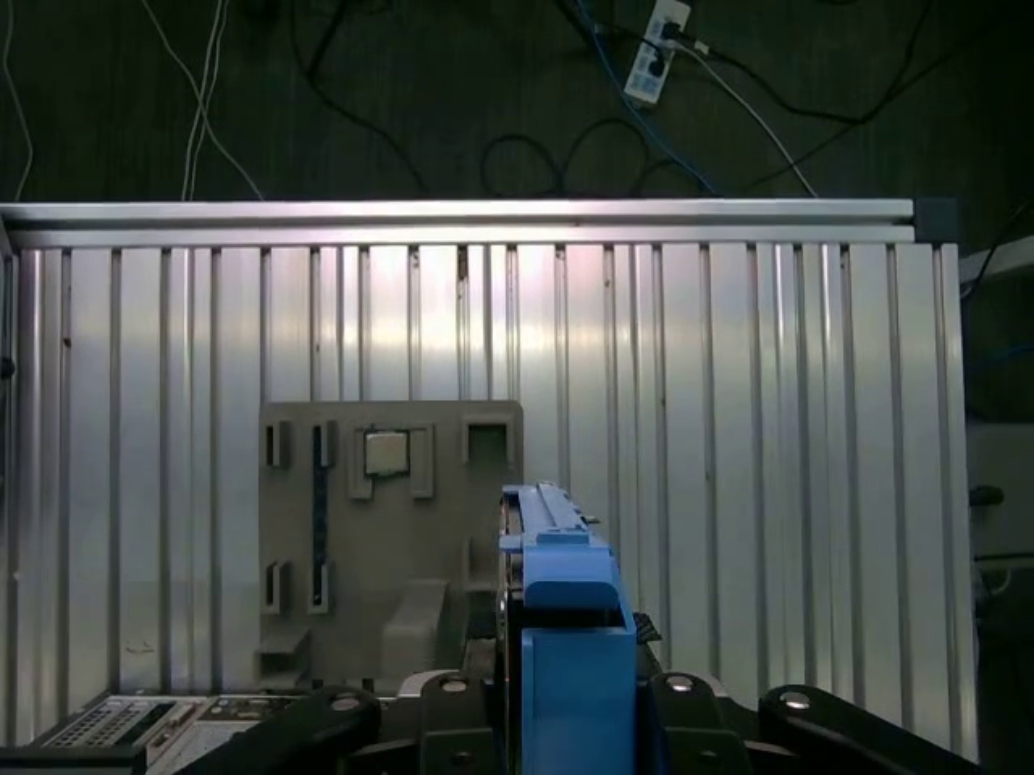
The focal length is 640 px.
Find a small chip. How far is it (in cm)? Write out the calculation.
Pixel: (385, 454)
Edge pixels: (386, 431), (386, 475)
Size in the image = 475 - 431 = 44 px
Physical size ≈ 3.4 cm
Depth = focal length · physical size / size in the image = 640 · 3.4 / 44 = 49.5 cm
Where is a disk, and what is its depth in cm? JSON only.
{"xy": [566, 632], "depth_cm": 11.8}
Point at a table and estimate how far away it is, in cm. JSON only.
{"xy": [776, 486], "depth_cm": 52.5}
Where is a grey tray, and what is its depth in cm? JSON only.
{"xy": [390, 551], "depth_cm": 50.5}
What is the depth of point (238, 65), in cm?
136.9
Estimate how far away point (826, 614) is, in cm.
52.2
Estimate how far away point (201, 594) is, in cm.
50.6
